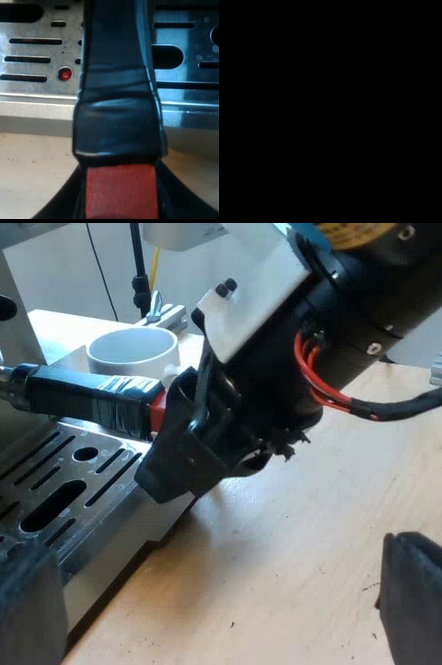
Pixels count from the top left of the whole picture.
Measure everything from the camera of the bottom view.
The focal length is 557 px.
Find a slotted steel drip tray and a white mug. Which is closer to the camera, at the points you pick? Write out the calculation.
Slotted steel drip tray: at (13, 499), depth ~ 38.2 cm
White mug: at (133, 352), depth ~ 52.7 cm
Comparison: 38.2 < 52.7
Closer to the camera: slotted steel drip tray
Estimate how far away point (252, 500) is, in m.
0.448
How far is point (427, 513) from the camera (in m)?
0.421
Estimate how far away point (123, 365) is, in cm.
45.7
